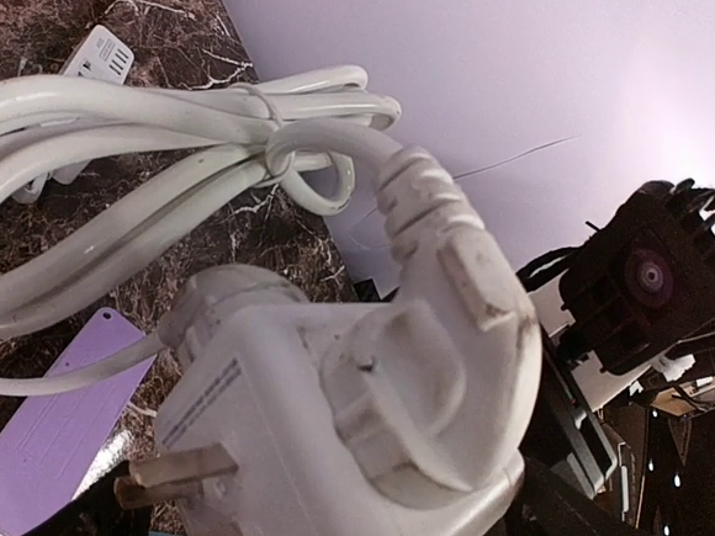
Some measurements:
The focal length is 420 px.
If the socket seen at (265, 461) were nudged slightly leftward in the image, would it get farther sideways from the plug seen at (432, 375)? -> yes
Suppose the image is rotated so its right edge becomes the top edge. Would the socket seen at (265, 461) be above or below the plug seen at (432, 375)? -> below
